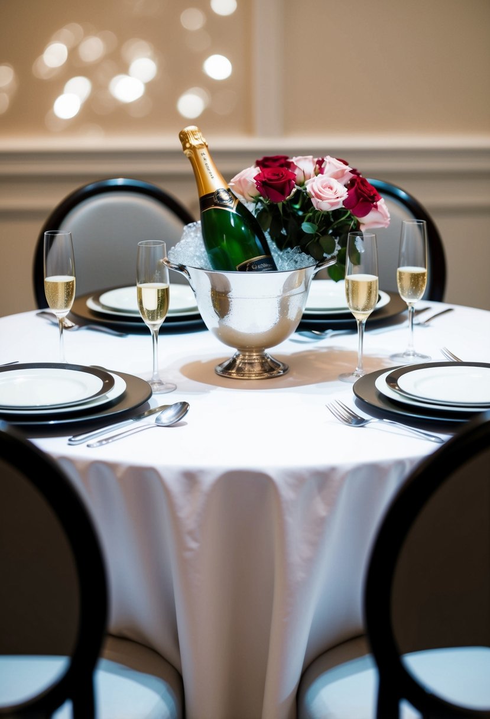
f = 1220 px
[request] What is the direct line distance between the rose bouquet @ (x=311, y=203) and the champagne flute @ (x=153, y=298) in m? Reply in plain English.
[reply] I get 0.29 metres.
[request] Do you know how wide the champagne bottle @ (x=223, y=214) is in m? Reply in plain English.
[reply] That'd be about 0.07 metres.
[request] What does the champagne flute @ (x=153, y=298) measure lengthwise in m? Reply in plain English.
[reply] Estimated 0.21 metres.
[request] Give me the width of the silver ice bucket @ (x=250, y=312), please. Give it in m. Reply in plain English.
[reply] About 0.21 metres.
